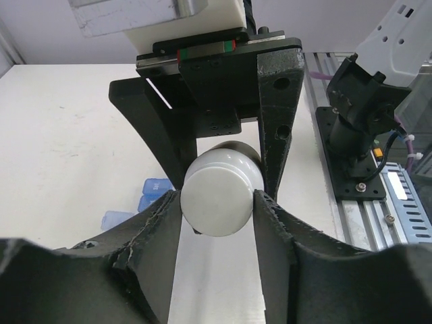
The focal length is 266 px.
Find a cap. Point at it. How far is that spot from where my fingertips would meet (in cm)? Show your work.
Where the fingertips would meet: at (216, 196), depth ≈ 14.9 cm
Cap: at (217, 192), depth ≈ 13.9 cm
Ahead = object depth - fingertip depth = 13.9 - 14.9 = -1.0 cm
Right of the fingertips ≈ 0.1 cm
Down from the fingertips ≈ -0.3 cm
Total distance = sqrt(ahead^2 + right^2 + down^2) = sqrt((-1.0)^2 + 0.1^2 + (-0.3)^2) = 1.0 cm
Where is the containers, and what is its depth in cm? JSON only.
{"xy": [153, 192], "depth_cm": 36.9}
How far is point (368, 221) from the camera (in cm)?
35.7
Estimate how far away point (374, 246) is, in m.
0.335
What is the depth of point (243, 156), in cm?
15.3
